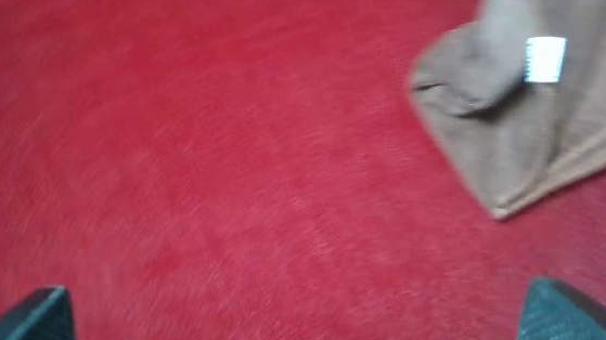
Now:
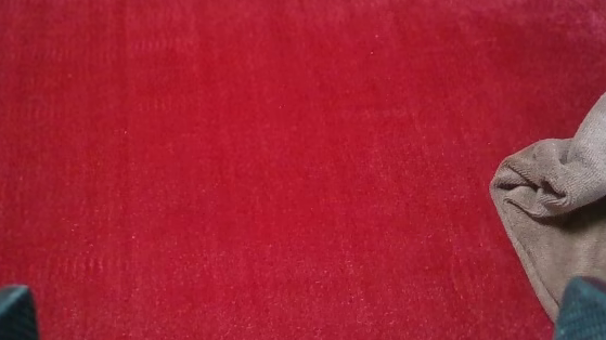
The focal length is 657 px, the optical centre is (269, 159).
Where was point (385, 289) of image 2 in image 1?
[332, 216]
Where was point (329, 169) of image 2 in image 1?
[253, 108]
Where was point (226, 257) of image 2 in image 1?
[178, 224]
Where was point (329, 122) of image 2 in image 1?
[241, 58]
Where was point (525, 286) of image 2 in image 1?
[455, 179]
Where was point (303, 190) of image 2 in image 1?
[234, 136]
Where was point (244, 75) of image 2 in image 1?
[142, 24]
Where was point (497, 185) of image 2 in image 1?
[413, 89]
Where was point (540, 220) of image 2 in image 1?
[459, 116]
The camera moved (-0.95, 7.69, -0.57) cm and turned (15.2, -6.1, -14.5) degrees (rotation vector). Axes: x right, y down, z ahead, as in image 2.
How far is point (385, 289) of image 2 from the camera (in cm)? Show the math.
In image 1: (332, 216)
Lens distortion: small
Corrected for the turn = (332, 216) rotated by (-15.2, 6.1, 14.5) degrees = (369, 426)
Parallax in y = 426 - 289 = 137 px
Pixels from centre = 426 - 159 = 267 px
Depth = (focal length * move down - pixels from centre * move ahead) / parallax = (657 * 7.69 - 267 * (-0.57)) / 137 = (5052.33 - (-152.19)) / 137 = 5204.52 / 137 = 38.0 cm
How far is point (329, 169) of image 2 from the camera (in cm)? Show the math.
In image 1: (253, 108)
Lens distortion: small
Corrected for the turn = (253, 108) rotated by (-15.2, 6.1, 14.5) degrees = (314, 289)
Parallax in y = 289 - 169 = 120 px
Pixels from centre = 289 - 159 = 130 px
Depth = (focal length * move down - pixels from centre * move ahead) / parallax = (657 * 7.69 - 130 * (-0.57)) / 120 = (5052.33 - (-74.1)) / 120 = 5126.43 / 120 = 42.7 cm
